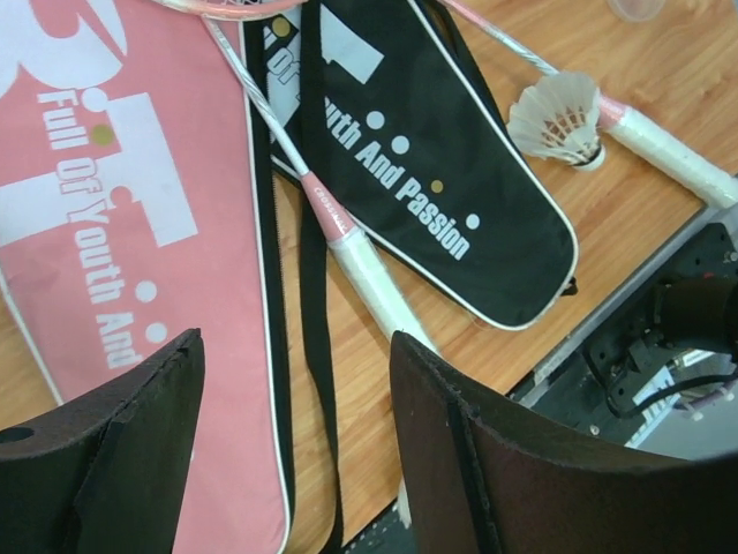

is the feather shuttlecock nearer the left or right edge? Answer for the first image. right
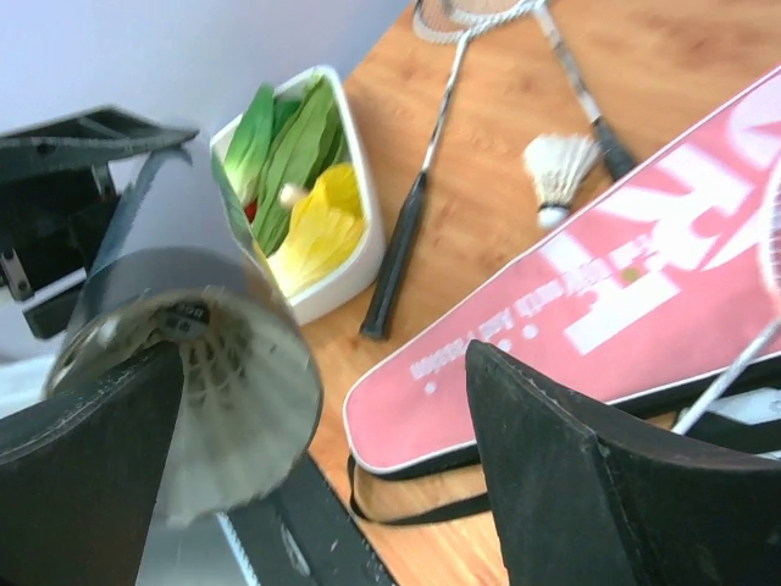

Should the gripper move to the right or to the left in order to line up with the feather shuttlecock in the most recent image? right
